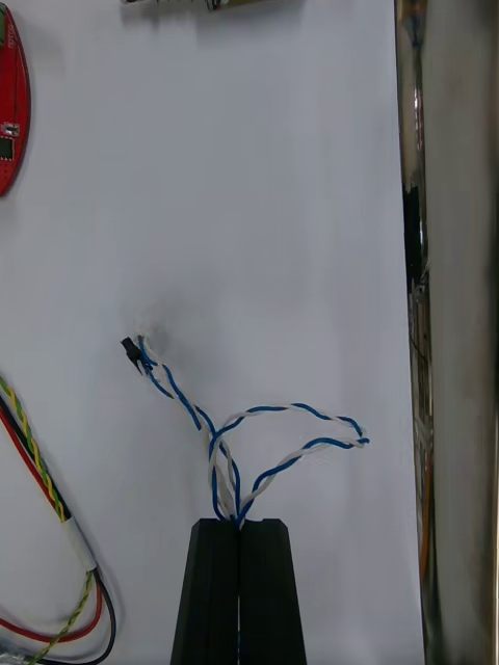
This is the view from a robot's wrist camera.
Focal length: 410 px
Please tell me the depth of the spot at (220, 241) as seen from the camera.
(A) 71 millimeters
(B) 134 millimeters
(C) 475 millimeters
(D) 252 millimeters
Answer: (B) 134 millimeters
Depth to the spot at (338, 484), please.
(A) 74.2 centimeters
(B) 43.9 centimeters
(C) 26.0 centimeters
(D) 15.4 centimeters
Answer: (D) 15.4 centimeters
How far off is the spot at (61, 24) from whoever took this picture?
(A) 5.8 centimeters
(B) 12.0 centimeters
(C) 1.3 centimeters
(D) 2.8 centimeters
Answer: (B) 12.0 centimeters
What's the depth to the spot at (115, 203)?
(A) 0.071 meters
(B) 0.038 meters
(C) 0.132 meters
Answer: (C) 0.132 meters
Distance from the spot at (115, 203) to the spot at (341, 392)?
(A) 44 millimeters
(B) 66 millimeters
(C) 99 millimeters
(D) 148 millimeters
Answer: (C) 99 millimeters
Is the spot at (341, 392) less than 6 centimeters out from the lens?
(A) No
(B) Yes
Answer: (A) No
